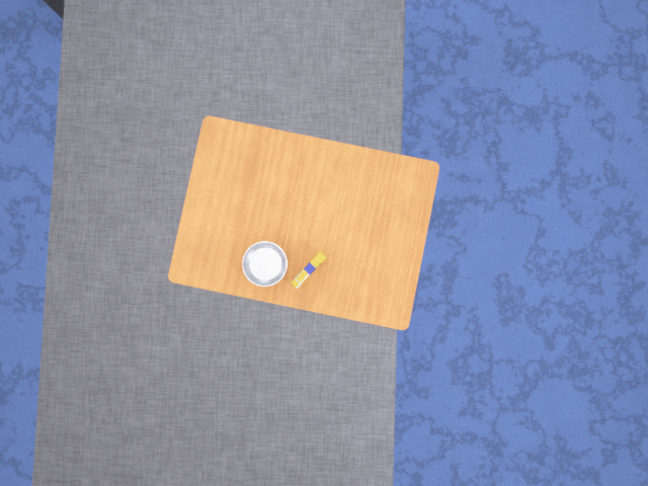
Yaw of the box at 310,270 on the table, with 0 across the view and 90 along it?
47°
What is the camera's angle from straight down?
3°
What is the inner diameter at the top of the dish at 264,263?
3 inches
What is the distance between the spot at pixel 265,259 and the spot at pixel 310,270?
3 inches
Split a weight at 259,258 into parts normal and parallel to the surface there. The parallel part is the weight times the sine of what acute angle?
0°
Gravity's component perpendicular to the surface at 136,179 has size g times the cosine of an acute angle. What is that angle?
0°
